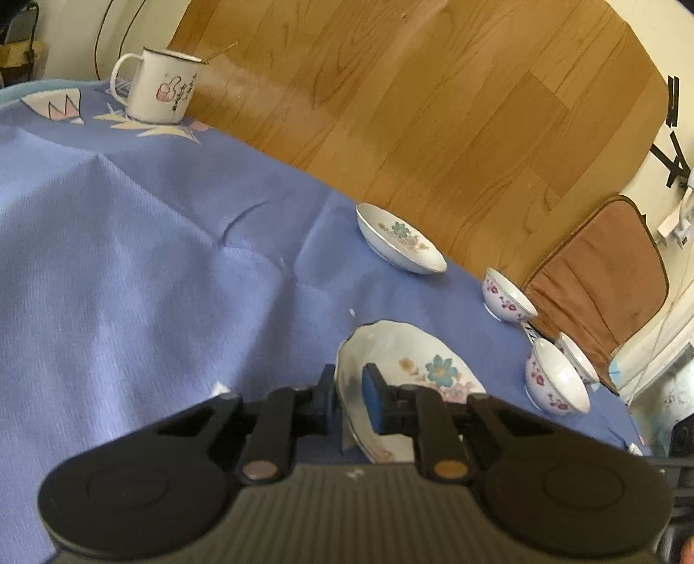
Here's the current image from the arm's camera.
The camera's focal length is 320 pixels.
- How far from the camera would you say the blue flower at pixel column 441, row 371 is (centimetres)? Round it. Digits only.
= 18
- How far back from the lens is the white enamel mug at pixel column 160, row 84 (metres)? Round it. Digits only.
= 0.25
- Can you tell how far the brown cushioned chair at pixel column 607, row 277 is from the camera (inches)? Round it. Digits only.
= 18
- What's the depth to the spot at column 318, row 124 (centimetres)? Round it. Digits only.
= 40
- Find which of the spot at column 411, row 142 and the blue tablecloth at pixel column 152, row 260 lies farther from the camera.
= spot at column 411, row 142
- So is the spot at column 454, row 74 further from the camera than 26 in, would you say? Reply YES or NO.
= NO
